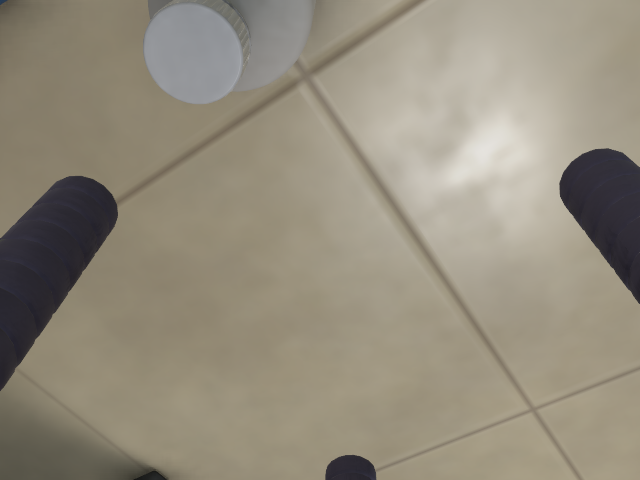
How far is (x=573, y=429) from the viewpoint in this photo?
1.741 feet

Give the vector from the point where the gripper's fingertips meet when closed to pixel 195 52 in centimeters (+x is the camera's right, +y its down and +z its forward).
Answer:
(-4.4, -7.3, 5.0)

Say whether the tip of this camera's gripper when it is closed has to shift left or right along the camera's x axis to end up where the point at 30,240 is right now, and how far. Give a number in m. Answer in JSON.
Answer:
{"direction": "left", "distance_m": 0.051}

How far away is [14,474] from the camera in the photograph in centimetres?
58.8

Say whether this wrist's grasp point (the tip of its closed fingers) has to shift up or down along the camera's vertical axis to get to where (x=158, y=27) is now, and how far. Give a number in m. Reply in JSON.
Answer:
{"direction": "up", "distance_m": 0.079}

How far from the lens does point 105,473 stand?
0.583 meters

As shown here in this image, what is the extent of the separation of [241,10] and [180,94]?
42 mm

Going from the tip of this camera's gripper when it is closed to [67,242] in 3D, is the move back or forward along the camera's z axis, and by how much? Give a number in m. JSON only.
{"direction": "back", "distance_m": 0.033}

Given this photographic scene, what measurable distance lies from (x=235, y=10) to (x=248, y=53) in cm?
1.4

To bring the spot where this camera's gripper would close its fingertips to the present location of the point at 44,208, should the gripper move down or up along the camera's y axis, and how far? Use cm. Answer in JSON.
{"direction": "up", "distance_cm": 2.0}

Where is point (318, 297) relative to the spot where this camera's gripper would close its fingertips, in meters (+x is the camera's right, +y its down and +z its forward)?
(-0.006, 0.031, 0.327)

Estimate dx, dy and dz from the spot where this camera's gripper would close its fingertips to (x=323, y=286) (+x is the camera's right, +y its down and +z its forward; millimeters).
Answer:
(-2, 22, 321)

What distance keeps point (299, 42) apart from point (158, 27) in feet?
0.260

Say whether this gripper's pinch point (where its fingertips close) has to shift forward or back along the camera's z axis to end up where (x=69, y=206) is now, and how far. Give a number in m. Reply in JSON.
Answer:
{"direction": "back", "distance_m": 0.026}

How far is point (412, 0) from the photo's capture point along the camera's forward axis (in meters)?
0.337

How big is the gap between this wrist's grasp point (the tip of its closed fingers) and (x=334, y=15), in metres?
0.260

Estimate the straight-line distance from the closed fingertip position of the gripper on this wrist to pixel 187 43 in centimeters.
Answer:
10.1

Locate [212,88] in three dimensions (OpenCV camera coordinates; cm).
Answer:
(-3.5, -4.9, 18.5)

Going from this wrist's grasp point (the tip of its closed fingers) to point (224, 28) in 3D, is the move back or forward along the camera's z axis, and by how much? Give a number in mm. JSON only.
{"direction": "forward", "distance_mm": 46}

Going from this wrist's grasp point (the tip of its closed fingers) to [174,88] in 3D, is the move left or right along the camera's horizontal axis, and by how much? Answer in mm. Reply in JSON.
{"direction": "left", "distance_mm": 52}
